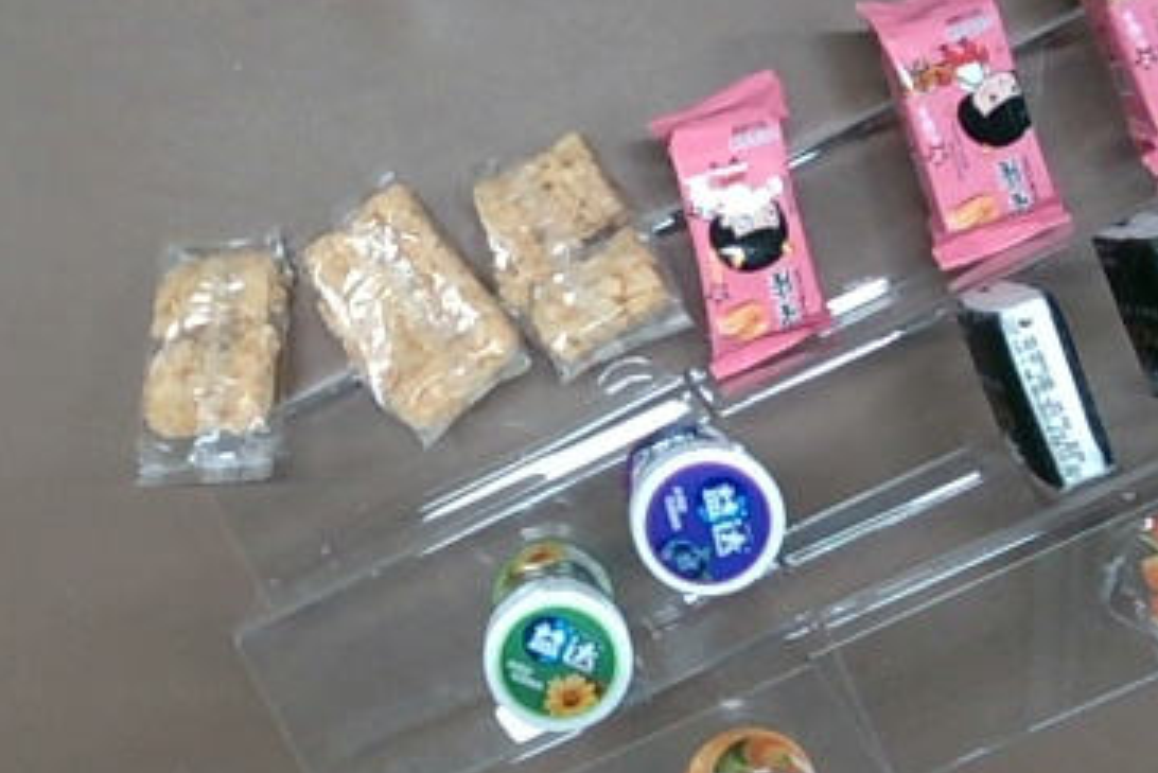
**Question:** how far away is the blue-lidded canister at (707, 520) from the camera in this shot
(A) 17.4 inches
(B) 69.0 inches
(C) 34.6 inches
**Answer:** (A)

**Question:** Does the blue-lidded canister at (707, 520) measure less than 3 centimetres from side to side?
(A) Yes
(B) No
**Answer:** (B)

